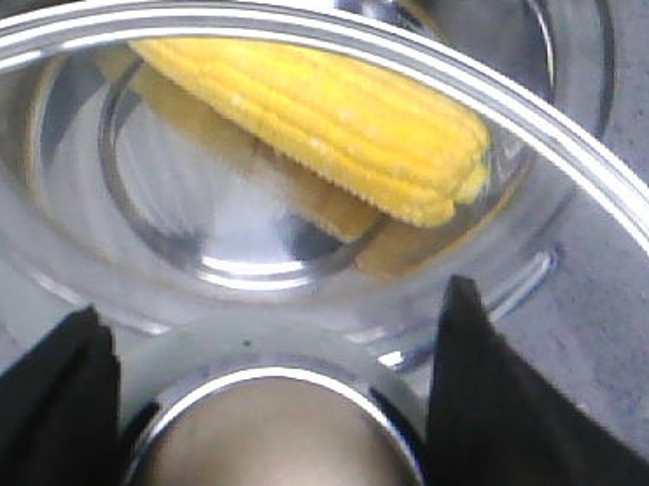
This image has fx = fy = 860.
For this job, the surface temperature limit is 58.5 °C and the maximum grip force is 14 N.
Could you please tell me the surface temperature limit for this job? The surface temperature limit is 58.5 °C.
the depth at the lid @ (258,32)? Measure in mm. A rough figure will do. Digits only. 169
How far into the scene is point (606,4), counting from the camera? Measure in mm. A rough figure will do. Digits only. 293
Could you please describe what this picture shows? A yellow ear of corn lies in a shiny metal pot, seen through a clear lid with a metal rim, with dark gripper fingers on either side of a rounded brown knob in the foreground.
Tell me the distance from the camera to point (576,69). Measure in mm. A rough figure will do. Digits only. 286
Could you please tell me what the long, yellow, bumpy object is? An ear of corn.
